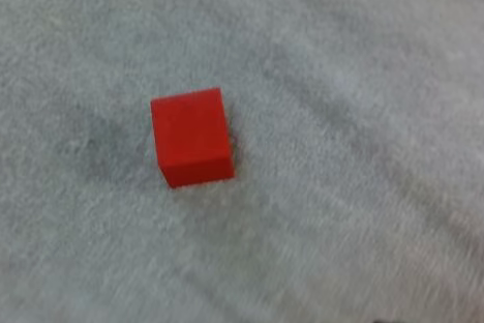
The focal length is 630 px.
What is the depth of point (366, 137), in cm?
36.8
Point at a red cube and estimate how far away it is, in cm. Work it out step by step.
Location: (193, 155)
Edge pixels: (183, 94), (199, 182)
Span in the image = √((199 − 183)² + (182 − 94)²) = 89 px
True span ≈ 5.1 cm
Depth = focal length × true span ÷ span in the image = 630 × 5.1 ÷ 89 = 36.1 cm
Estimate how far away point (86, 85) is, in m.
0.401
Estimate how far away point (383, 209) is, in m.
0.356
